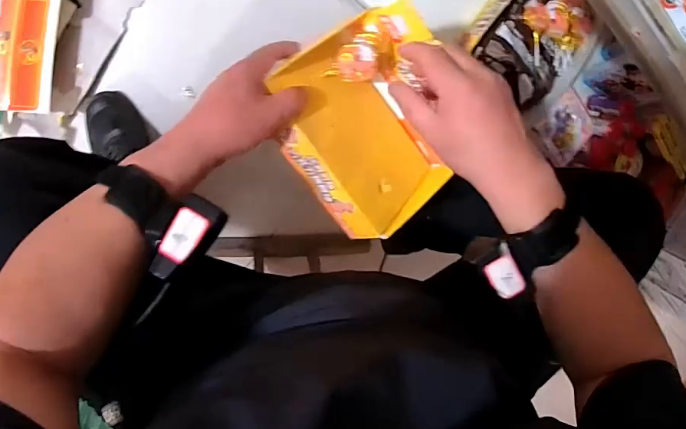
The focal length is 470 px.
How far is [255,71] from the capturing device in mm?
406

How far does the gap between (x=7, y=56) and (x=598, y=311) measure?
89.0 cm

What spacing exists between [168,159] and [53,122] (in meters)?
0.528

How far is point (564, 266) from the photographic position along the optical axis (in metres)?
0.349

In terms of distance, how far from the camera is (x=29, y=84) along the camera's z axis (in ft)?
2.148

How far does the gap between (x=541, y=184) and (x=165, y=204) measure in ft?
0.957

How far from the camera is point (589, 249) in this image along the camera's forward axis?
0.345 metres

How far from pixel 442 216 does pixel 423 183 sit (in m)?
0.173

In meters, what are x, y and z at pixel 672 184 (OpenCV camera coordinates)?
(0.601, -0.028, 0.710)

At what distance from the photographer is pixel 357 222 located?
1.590 feet

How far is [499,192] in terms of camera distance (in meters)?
0.360

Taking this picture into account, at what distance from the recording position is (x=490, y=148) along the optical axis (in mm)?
351

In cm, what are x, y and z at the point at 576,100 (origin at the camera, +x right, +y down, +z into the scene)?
(36.0, -16.3, 64.9)

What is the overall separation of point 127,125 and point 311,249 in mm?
410

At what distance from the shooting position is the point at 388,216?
493 mm

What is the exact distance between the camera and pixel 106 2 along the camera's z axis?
2.209 ft

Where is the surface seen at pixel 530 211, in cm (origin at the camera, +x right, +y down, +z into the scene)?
(14.8, 0.1, 35.6)
